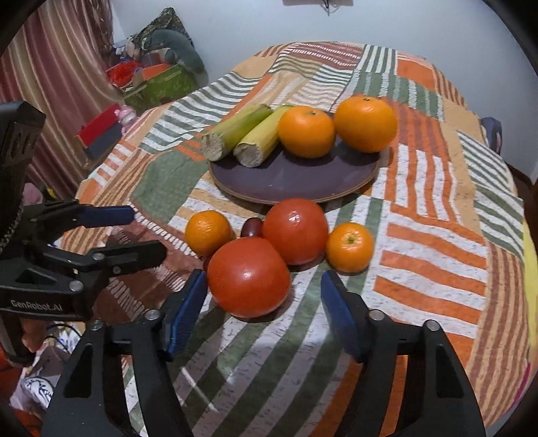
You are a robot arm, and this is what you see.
1. Of left or right, which half of the picture contains the large orange @ [365, 122]?
right
2. After exchanging the positions of the tomato @ [249, 281] and the large orange @ [365, 122], would the camera see the large orange @ [365, 122] as the more distant of the two?
no
